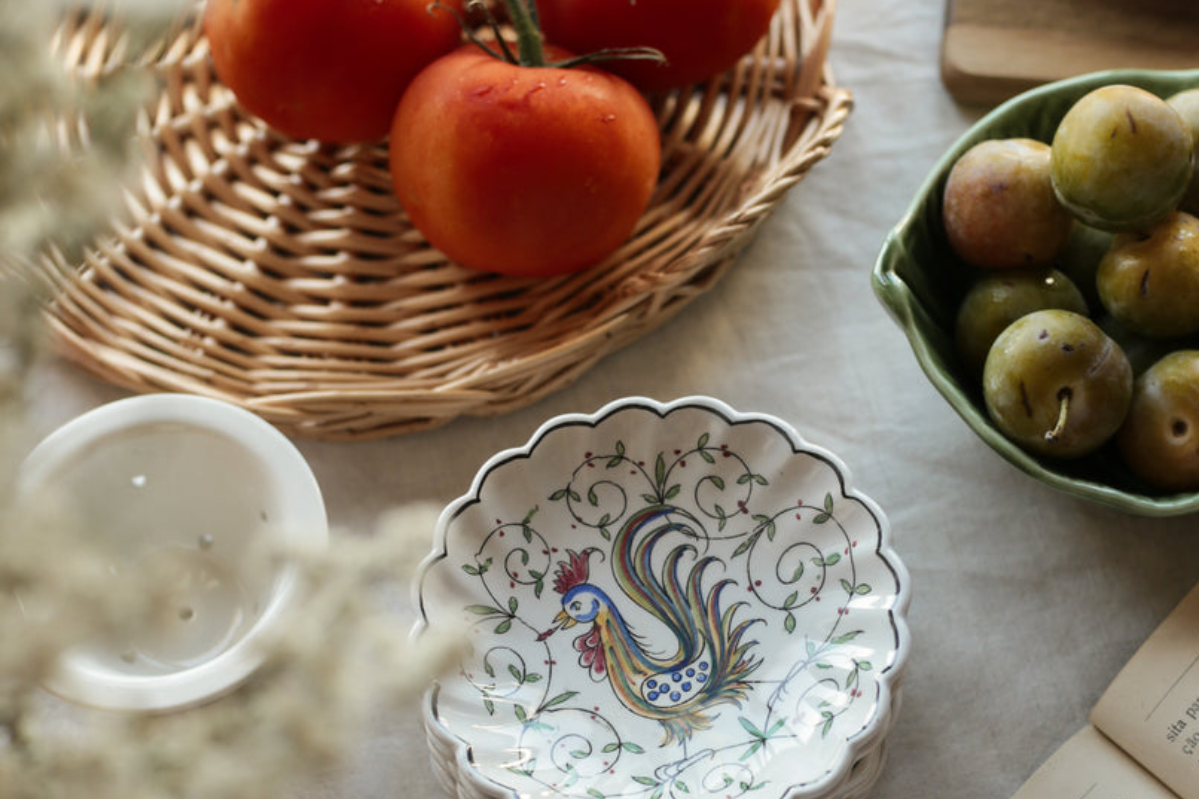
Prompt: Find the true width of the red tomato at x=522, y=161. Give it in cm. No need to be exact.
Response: 7 cm.

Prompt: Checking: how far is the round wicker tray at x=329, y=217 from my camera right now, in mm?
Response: 644 mm.

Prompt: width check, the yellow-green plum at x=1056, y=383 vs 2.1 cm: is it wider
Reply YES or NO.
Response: YES.

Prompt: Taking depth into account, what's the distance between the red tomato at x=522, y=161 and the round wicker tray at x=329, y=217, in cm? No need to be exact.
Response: 8 cm.

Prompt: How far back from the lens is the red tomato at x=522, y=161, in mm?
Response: 585 mm.

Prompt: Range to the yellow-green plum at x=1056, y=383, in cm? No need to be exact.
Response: 56 cm.

